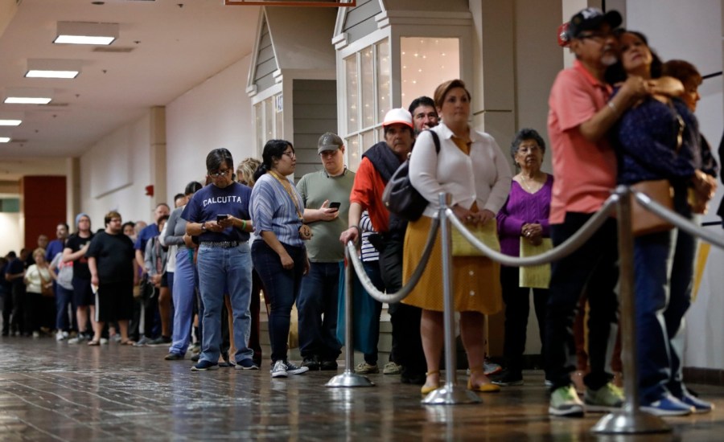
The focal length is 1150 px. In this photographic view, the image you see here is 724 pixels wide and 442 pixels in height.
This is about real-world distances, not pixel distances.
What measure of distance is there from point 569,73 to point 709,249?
6.71ft

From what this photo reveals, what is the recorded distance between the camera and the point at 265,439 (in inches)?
161

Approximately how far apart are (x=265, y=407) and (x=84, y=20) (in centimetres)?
994

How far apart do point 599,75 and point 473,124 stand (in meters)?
4.29

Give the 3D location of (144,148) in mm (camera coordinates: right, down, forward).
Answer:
(-4311, -1442, 22766)

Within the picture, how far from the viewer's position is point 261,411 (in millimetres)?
5184

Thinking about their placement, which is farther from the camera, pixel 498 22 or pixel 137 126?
pixel 137 126

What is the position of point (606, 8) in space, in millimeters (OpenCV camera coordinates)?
(1535, -1333, 7199)

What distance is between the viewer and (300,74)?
12750 millimetres

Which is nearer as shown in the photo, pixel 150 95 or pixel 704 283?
pixel 704 283

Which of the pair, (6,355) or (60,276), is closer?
(6,355)

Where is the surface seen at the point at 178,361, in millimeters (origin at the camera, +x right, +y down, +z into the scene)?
(-1608, 1228, 10055)

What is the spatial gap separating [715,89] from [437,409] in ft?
8.72

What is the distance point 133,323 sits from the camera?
15.0 metres

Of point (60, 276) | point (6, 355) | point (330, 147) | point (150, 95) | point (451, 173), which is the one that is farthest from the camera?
point (150, 95)

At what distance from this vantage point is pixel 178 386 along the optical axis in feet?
22.5

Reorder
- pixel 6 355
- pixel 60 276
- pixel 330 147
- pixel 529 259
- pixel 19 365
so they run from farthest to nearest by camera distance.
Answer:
pixel 60 276, pixel 6 355, pixel 19 365, pixel 330 147, pixel 529 259

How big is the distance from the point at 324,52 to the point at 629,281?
9417mm

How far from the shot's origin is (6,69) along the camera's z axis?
17469 mm

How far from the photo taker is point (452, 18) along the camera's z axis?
30.0ft

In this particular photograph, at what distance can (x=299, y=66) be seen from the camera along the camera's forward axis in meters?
12.8

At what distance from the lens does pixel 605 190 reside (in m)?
4.48

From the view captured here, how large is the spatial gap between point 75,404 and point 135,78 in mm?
13498
